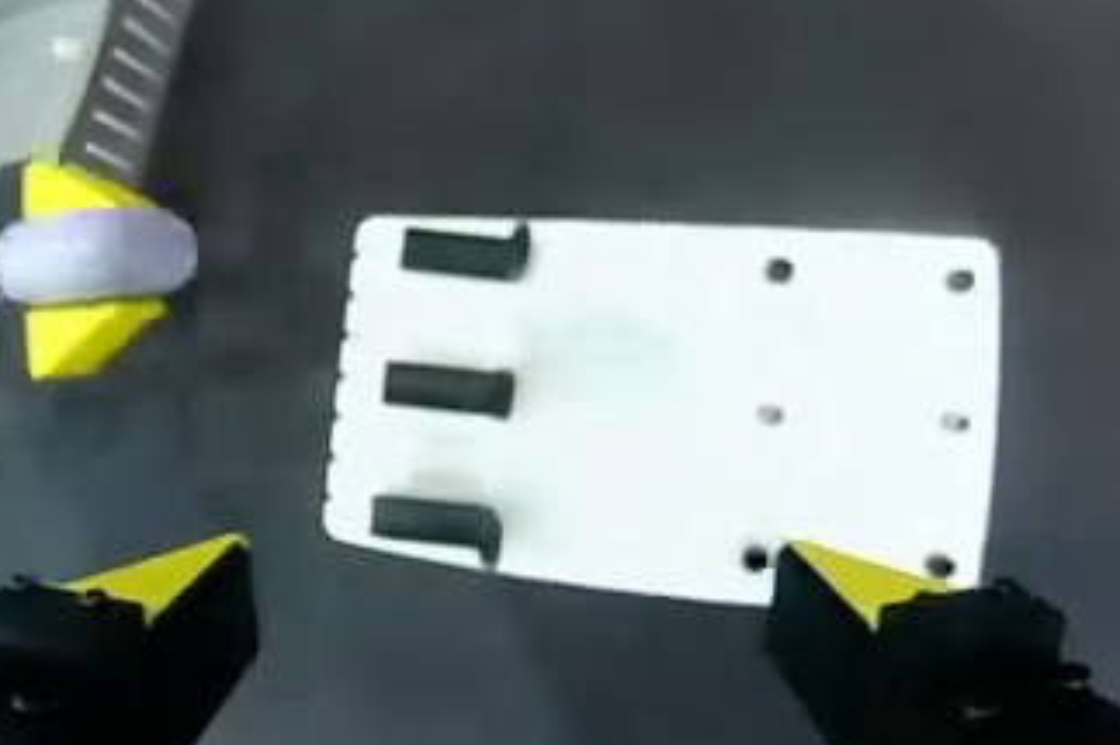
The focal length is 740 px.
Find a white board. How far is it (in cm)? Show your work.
Pixel: (712, 414)
Edge pixels: (656, 593), (671, 227)
Size in pixels = √((671 - 656)² + (593 - 227)²) = 366 px
Real size ≈ 15.7 cm
Distance = focal length · real size / size in pixels = 740 · 15.7 / 366 = 31.7 cm
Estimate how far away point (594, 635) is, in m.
0.296
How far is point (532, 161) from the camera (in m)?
0.339
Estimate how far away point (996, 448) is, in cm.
26.3
